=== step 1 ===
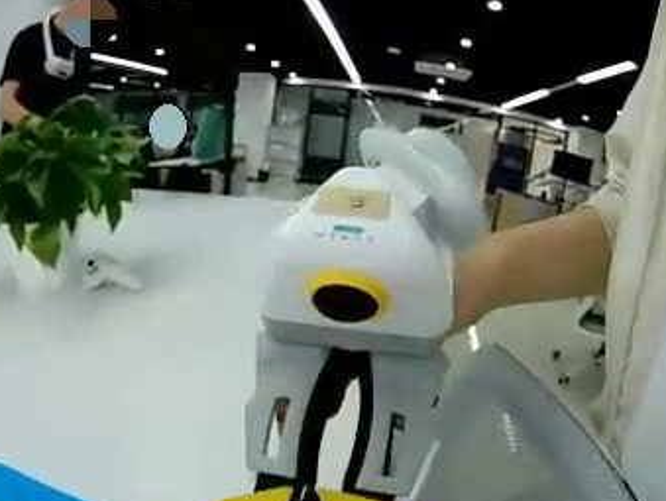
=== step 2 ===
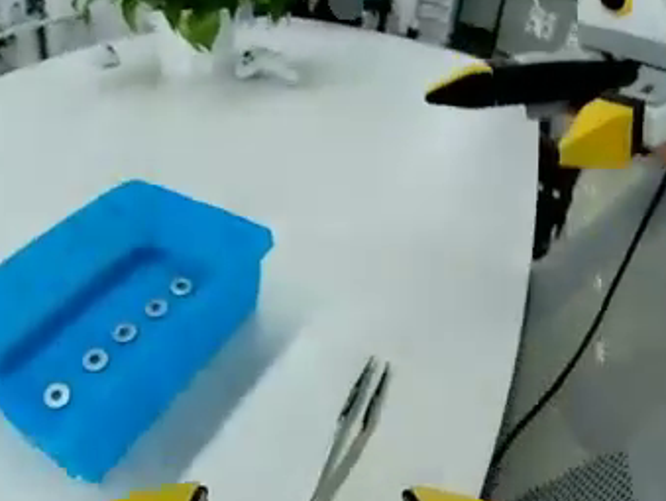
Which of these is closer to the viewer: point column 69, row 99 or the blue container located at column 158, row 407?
The blue container located at column 158, row 407
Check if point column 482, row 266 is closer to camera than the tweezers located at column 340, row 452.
No
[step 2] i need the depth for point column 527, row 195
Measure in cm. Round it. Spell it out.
Forty-seven centimetres
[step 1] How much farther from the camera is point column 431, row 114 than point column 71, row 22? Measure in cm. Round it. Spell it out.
Four hundred twenty-four centimetres
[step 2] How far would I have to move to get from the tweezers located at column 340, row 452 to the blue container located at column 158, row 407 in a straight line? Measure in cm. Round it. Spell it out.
Ten centimetres
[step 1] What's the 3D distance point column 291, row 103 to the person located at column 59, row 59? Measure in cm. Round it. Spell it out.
Four hundred thirty-two centimetres
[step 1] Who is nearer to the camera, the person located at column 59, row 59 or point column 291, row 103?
The person located at column 59, row 59
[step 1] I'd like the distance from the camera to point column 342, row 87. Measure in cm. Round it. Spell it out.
Five hundred twenty-eight centimetres
